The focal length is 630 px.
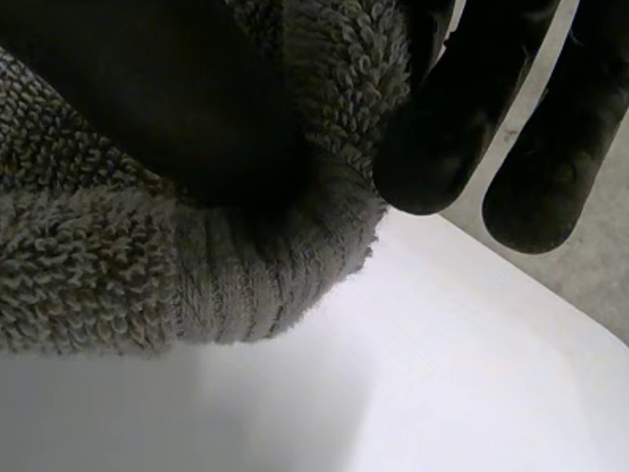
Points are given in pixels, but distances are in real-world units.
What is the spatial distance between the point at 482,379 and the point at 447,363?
25 mm

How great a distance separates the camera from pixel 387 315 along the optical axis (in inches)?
13.82

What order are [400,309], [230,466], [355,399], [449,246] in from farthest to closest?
[449,246] → [400,309] → [355,399] → [230,466]

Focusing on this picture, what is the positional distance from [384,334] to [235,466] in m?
0.147

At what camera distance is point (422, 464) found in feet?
0.813

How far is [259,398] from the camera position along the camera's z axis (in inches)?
9.04

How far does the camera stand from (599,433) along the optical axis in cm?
38.4

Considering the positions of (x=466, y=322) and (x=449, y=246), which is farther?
(x=449, y=246)

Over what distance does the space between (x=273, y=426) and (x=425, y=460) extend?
7.3cm

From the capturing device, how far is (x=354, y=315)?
32.8 cm

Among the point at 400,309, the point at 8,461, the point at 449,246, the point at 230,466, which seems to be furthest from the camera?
the point at 449,246

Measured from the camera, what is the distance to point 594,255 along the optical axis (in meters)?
0.625

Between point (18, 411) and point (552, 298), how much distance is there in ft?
1.805

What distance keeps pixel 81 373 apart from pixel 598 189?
54.9 cm

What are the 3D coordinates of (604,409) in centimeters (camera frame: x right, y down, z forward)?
(20.4, 12.2, 42.6)

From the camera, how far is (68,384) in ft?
0.612

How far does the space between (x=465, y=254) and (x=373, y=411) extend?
0.336m

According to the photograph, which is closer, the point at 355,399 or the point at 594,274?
the point at 355,399

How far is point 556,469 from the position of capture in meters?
0.308

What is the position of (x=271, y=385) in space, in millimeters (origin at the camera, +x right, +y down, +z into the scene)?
(-16, 58, 239)

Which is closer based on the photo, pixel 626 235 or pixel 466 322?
pixel 466 322

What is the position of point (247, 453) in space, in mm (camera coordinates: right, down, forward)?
(-22, 71, 202)

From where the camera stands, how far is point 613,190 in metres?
0.603
